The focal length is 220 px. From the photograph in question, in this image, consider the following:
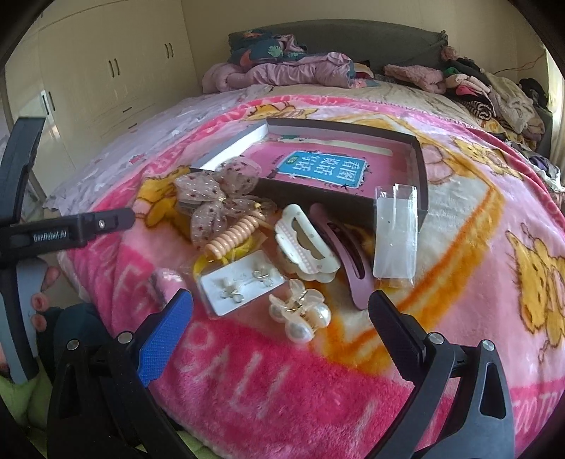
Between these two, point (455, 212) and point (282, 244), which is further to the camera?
point (455, 212)

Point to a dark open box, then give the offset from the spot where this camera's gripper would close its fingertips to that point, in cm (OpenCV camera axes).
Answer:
[420, 169], offset (18.3, -11.9, 10.4)

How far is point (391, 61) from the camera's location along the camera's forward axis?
1229 millimetres

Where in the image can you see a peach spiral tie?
(232, 237)

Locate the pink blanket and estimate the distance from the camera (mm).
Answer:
[247, 381], 135 mm

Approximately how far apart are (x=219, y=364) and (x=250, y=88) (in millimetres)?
1208

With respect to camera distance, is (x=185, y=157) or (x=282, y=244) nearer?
(x=282, y=244)

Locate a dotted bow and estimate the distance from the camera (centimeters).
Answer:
[215,197], 21.2 centimeters

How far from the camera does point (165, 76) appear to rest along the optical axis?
1803 mm

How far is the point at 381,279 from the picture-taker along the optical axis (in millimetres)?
174

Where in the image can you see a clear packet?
(396, 237)

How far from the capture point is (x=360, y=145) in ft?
1.16

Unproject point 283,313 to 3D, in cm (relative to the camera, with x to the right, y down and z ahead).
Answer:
(0.2, 5.7, 14.7)

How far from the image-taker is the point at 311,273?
6.68 inches

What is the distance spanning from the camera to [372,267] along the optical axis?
17.7 centimetres

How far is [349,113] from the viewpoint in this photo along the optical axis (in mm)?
518

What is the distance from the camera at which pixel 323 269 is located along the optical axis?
0.17 m

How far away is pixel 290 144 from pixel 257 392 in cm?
38.4

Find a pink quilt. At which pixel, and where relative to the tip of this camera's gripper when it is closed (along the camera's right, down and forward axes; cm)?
(283, 70), offset (1.5, -107.9, 98.5)

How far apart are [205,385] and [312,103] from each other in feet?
2.43

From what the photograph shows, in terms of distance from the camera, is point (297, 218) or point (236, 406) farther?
point (297, 218)

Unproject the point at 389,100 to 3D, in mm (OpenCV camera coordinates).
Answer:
(478, -577, 732)

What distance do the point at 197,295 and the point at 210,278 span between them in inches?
1.15
